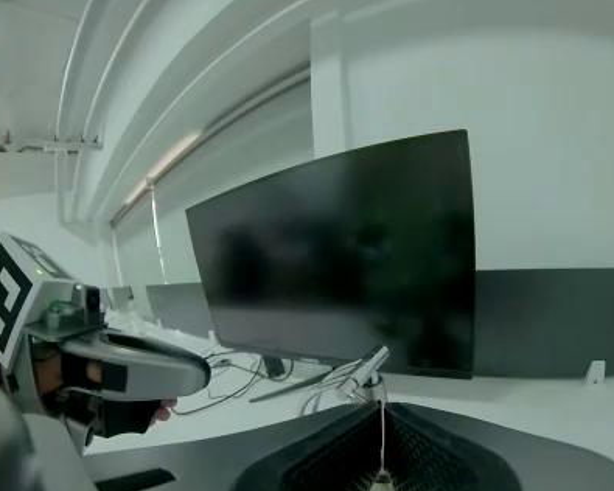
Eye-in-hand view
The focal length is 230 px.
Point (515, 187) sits 338 mm from the camera.
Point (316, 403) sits 434 mm from the camera.
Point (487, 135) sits 369 mm from the camera.
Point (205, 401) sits 536 mm from the camera.
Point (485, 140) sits 372 mm from the camera.
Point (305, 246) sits 394 mm from the camera.
